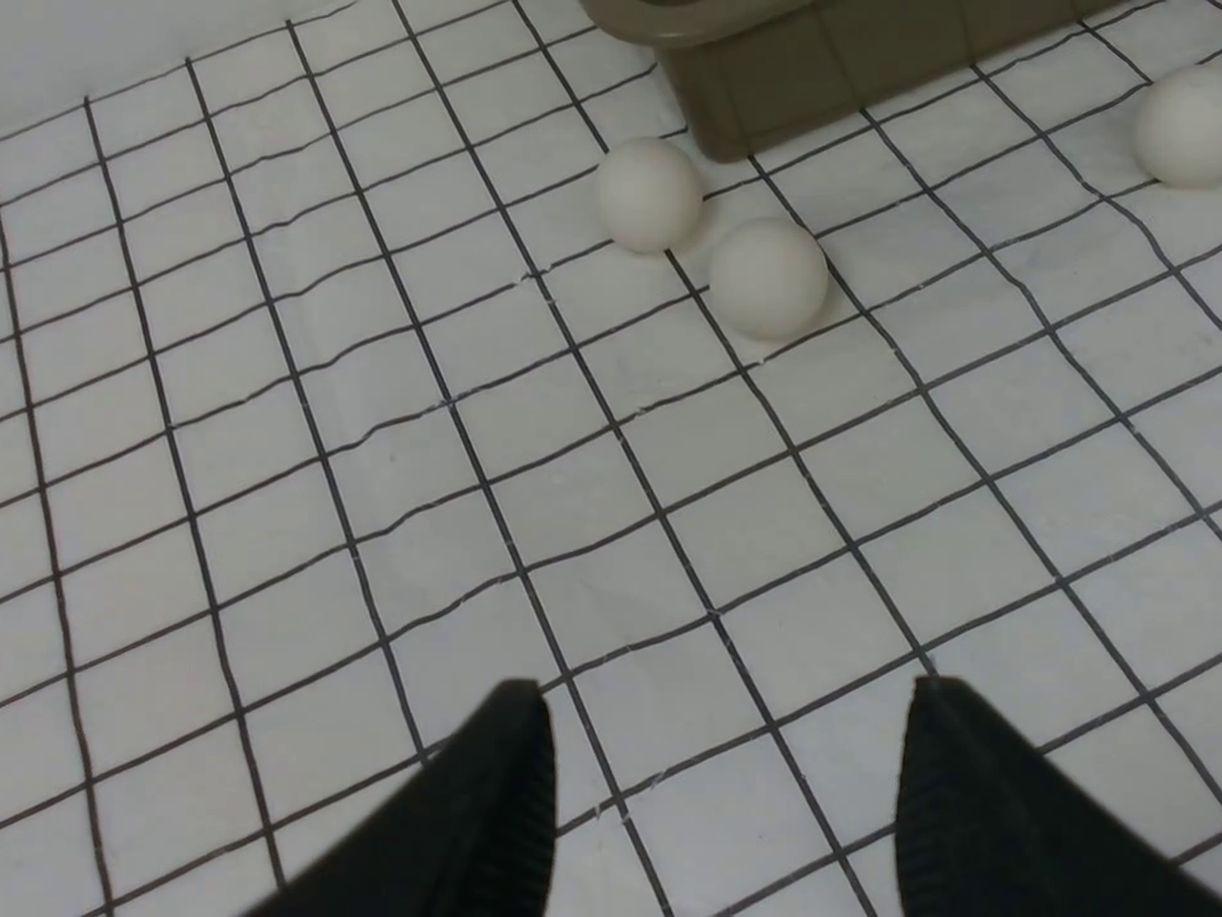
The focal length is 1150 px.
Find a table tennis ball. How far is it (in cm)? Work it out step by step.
Location: (772, 275)
Opposite edges: (767, 341), (772, 218)
Apparent size = √((772 − 767)² + (341 − 218)²) = 123 px
Actual size ≈ 4.1 cm
Distance = focal length × actual size / apparent size = 1150 × 4.1 / 123 = 38.3 cm
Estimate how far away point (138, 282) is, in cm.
45.7
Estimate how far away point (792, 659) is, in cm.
34.1
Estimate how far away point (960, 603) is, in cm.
34.3
